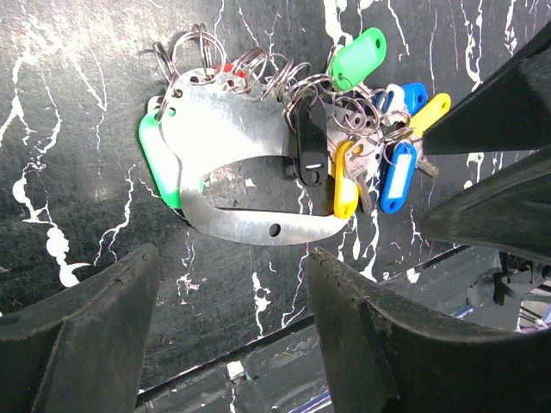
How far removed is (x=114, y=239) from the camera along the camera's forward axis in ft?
0.535

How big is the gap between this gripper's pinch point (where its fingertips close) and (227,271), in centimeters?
5.7

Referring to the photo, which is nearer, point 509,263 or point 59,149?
point 59,149

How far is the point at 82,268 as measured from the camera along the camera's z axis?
0.516 ft

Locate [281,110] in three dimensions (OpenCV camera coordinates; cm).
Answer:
(0.2, -5.0, 19.6)

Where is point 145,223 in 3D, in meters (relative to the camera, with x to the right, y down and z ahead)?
(-0.061, 0.008, 0.170)

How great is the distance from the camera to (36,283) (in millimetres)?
148

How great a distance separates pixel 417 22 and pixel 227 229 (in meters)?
0.182

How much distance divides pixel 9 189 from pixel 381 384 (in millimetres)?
145

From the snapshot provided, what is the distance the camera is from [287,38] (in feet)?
0.640

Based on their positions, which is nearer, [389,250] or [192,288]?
[192,288]

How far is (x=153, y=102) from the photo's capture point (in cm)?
16.0

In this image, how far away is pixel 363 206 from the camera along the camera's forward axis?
0.250m

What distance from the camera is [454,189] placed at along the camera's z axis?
311 mm

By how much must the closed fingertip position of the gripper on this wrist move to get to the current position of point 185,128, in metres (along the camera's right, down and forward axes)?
(-0.023, -0.055, 0.018)

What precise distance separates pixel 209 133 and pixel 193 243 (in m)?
0.056

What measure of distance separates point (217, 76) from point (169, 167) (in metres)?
0.048

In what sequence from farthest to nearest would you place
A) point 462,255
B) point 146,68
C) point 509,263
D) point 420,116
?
point 509,263
point 462,255
point 420,116
point 146,68

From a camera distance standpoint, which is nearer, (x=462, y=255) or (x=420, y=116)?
(x=420, y=116)

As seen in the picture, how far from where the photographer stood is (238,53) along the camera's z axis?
18.1 cm

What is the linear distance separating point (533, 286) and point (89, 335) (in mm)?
462

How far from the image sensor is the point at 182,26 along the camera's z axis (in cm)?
16.2

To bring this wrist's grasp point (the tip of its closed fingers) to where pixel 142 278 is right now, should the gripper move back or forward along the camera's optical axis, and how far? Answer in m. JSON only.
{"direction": "back", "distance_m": 0.027}

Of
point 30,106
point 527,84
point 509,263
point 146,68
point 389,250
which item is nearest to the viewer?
point 30,106

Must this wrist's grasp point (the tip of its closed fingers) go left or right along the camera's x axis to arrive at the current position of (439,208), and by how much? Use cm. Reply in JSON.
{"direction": "right", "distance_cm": 8.3}

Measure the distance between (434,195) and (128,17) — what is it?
245 millimetres

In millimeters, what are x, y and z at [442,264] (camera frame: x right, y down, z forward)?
(140, 49, 330)
